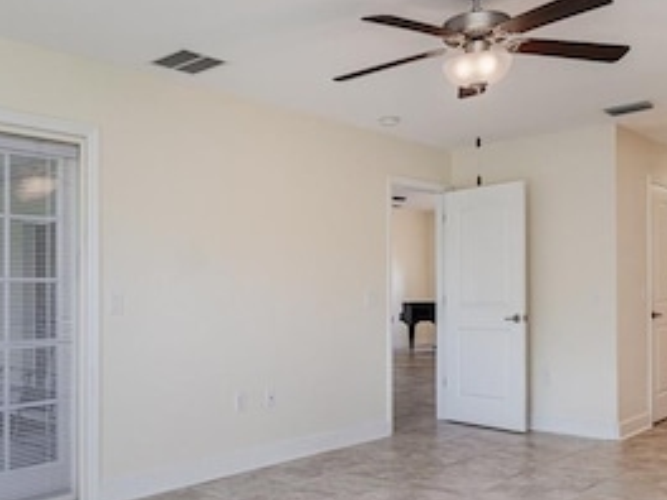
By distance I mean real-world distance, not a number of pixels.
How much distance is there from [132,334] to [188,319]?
15.9 inches

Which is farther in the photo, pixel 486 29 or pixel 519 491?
pixel 519 491

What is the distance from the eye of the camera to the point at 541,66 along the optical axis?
4076mm

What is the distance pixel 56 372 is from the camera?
378 centimetres

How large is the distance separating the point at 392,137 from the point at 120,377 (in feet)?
10.3

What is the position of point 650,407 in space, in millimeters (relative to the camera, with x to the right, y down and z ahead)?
(2768, 1402, 5943)

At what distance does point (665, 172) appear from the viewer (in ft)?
21.1

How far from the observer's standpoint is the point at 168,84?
4.28 meters

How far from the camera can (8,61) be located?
360cm

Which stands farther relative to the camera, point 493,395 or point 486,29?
point 493,395

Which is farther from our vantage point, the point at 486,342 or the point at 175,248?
the point at 486,342

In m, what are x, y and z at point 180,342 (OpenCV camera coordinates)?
(-0.97, 0.60, 4.25)

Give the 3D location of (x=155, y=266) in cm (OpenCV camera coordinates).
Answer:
(-110, 11, 415)

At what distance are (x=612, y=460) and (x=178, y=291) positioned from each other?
323 centimetres

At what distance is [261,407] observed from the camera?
15.4 ft

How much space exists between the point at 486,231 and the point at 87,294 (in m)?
3.55

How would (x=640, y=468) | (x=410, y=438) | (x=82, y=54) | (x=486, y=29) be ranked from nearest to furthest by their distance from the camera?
(x=486, y=29) < (x=82, y=54) < (x=640, y=468) < (x=410, y=438)

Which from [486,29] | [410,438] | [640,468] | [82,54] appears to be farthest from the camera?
[410,438]

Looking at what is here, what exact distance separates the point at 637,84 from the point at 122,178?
3.27 meters

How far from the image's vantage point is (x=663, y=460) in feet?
15.6

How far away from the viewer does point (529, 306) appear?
591cm

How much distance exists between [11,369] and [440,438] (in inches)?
133

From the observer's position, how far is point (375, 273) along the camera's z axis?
566 centimetres
